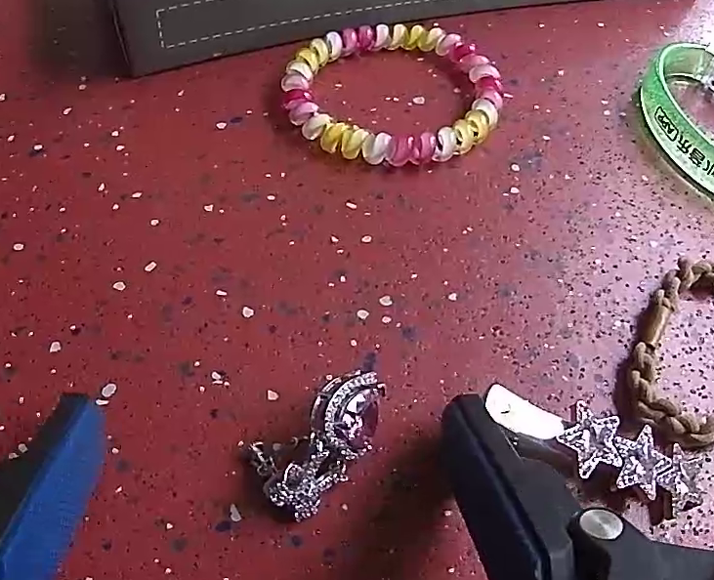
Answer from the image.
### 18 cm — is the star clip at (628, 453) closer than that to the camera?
Yes.

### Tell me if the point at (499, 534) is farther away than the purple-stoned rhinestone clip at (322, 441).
No.

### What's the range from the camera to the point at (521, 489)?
8.7 cm.

